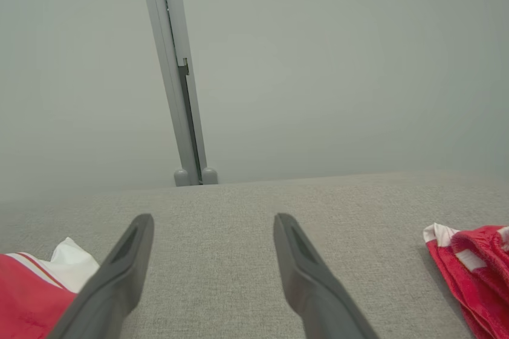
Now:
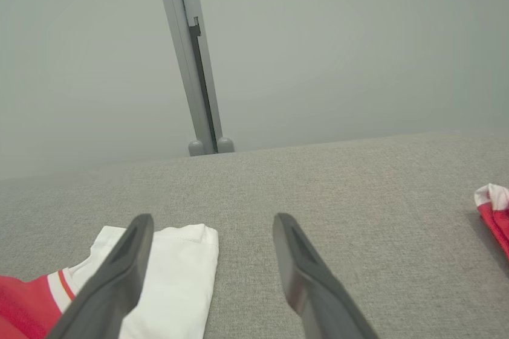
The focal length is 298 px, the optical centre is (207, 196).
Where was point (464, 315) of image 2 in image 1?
[411, 338]
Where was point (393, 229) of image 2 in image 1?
[355, 261]
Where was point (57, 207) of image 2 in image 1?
[46, 233]
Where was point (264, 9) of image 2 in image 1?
[247, 54]
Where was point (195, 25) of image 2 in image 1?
[184, 65]
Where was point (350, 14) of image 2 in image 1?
[324, 62]
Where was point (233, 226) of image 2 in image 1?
[214, 255]
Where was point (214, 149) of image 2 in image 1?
[199, 179]
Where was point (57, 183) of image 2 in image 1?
[46, 208]
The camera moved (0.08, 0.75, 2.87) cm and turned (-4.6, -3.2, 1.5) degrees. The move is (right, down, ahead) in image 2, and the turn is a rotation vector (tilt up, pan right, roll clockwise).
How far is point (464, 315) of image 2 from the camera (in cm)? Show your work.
In image 1: (411, 338)
Lens distortion: too large to triangulate
Estimated depth ≈ 17.6 cm
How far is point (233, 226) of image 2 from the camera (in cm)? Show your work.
In image 1: (214, 255)
Lens distortion: small
Without the rotation = (214, 255) rotated by (4.6, 3.2, -1.5) degrees = (232, 230)
Disparity in y = 230 - 226 = 4 px, too small to triangulate
Estimated depth ≈ 27.4 cm
